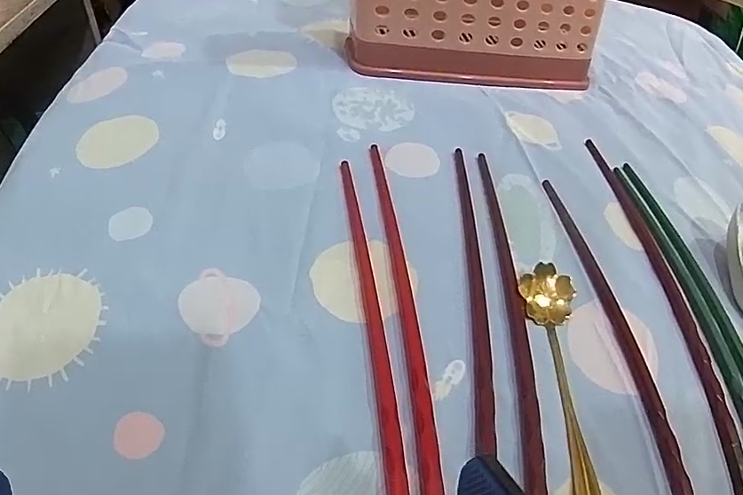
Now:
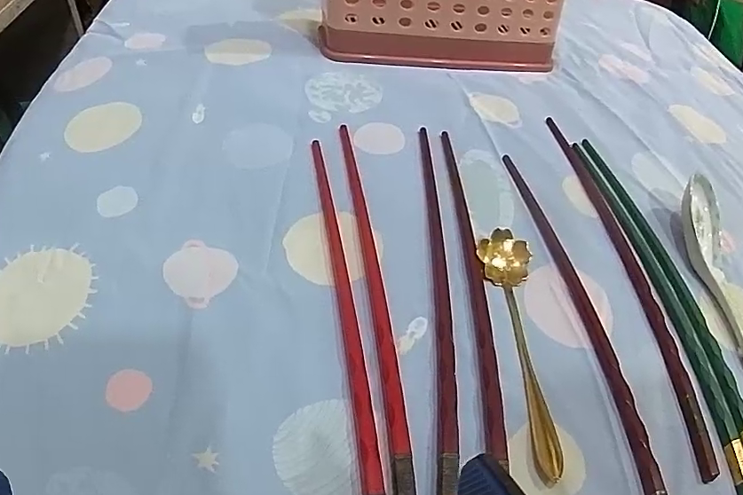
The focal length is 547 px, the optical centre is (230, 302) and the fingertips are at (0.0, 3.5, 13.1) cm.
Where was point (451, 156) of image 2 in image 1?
[488, 180]
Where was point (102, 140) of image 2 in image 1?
[116, 156]
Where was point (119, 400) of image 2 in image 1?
[127, 446]
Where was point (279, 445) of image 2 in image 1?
out of view
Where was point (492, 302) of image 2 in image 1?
[534, 343]
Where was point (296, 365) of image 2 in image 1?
[322, 412]
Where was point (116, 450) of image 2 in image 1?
out of view
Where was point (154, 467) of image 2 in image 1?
out of view
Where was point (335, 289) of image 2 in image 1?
[366, 327]
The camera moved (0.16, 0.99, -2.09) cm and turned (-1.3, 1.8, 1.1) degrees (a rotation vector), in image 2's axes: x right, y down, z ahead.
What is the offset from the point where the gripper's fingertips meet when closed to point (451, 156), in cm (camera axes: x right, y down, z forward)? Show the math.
In image 1: (488, 180)
Lens distortion: too large to triangulate
Estimated depth ≈ 28.3 cm
Right of the camera ≈ 12.4 cm
Down from the camera ≈ -8.2 cm
From the fingertips = (right, down, depth) - fingertips = (12.4, -8.2, 28.3) - (0.0, 3.5, 13.1) = (12.4, -11.7, 15.2) cm
If I closed now, would that point be between the fingertips? no
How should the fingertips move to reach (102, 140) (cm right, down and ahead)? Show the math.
In image 1: (116, 156)
Lens distortion: small
With the camera's turn undone = (116, 156) rotated by (1.3, -1.8, -1.1) degrees = (94, 144)
Disparity in x = 94 - 102 = -8 px, too small to triangulate
Estimated depth ≈ 33.1 cm
Right of the camera ≈ -8.2 cm
Down from the camera ≈ -10.3 cm
From the fingertips = (right, down, depth) - fingertips = (-8.2, -10.3, 33.1) - (0.0, 3.5, 13.1) = (-8.2, -13.8, 20.0) cm
If I closed now, would that point be between the fingertips? no
